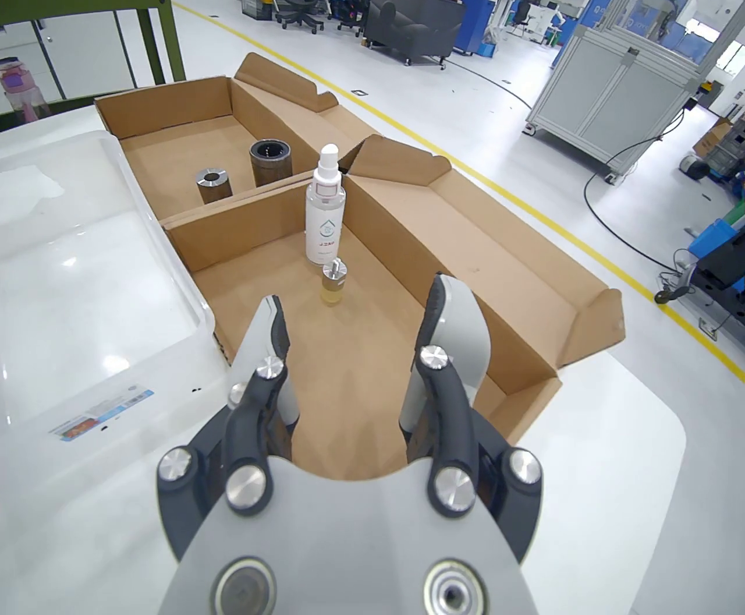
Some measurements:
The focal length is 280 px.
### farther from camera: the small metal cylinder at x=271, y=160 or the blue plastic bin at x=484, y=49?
blue plastic bin

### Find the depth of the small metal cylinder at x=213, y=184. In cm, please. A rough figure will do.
33

